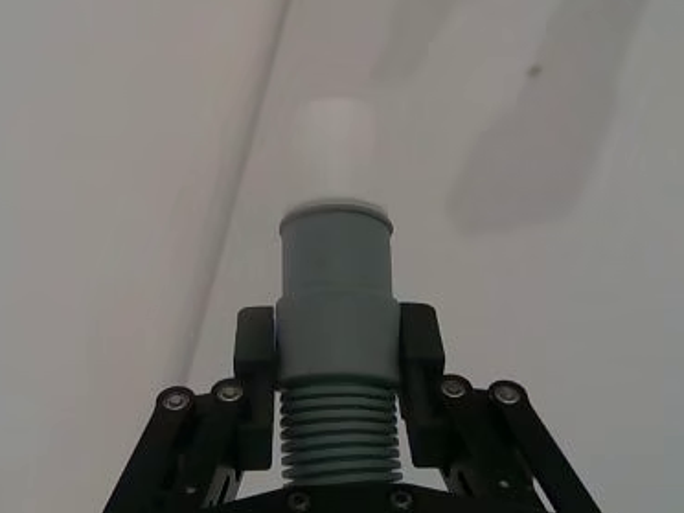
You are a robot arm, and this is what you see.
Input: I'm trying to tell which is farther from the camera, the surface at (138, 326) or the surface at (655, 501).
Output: The surface at (138, 326) is the farther one.
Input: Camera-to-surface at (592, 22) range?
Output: I'd say 284mm.
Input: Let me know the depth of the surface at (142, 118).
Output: It's roughly 369mm from the lens.
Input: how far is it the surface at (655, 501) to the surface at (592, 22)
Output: The distance is about 177mm.
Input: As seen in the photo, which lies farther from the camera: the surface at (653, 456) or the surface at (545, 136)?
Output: The surface at (545, 136) sits farther back.
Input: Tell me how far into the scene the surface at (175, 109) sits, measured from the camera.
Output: Its depth is about 389mm.
